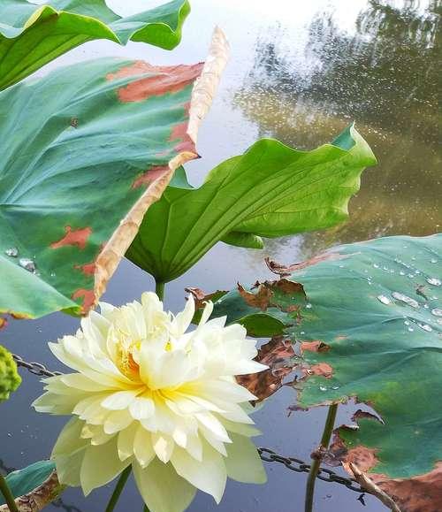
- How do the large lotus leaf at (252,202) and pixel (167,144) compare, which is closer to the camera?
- Pixel (167,144) sits closer.
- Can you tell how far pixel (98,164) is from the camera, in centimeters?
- The camera is 100.5 centimeters from pixel (98,164).
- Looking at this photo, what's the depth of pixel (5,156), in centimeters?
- Close to 113.2 centimeters.
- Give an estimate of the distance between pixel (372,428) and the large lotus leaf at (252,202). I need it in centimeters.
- Approximately 32.7 centimeters.
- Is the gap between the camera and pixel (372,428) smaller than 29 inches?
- No
